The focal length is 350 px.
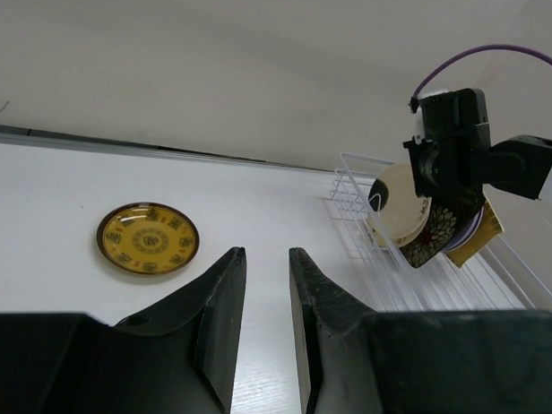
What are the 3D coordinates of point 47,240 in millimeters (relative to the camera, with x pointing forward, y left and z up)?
(479, 314, -46)

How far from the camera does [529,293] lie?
77.9cm

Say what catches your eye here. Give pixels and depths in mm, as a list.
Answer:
- mustard plate (485, 230): 657 mm

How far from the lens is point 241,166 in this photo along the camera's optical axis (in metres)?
0.78

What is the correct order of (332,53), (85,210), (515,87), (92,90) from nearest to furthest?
(85,210)
(92,90)
(332,53)
(515,87)

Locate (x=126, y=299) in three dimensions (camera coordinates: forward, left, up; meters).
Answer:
(0.453, 0.194, -0.121)

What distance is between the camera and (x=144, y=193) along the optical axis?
0.61m

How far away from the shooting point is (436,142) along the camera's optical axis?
0.44m

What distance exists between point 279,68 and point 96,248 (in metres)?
0.48

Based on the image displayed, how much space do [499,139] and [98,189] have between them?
0.90 m

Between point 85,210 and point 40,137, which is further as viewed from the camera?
point 40,137

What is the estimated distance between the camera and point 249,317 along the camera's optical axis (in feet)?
1.63

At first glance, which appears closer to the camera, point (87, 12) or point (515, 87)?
point (87, 12)

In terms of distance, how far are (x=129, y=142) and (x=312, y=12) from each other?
43.9cm

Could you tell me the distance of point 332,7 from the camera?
661 millimetres

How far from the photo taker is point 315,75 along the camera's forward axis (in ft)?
2.45

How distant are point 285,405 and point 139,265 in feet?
0.88

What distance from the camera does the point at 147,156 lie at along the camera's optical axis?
0.70m
